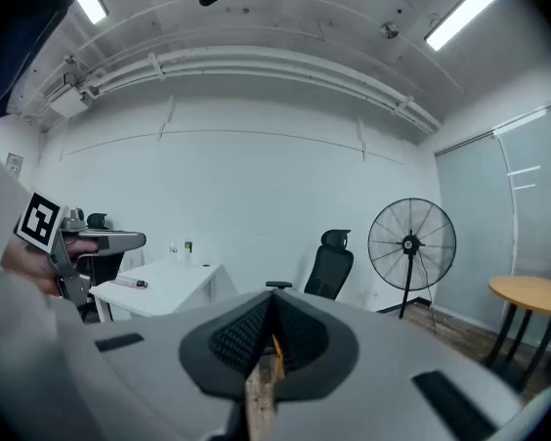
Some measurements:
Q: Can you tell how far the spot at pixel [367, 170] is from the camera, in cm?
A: 169
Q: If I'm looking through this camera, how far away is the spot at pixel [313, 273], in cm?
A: 128
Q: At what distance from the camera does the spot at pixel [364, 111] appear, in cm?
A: 177
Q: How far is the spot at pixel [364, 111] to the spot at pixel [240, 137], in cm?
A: 197
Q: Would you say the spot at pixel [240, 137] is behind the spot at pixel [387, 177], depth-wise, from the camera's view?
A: Nope.
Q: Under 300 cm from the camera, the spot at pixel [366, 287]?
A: Yep.
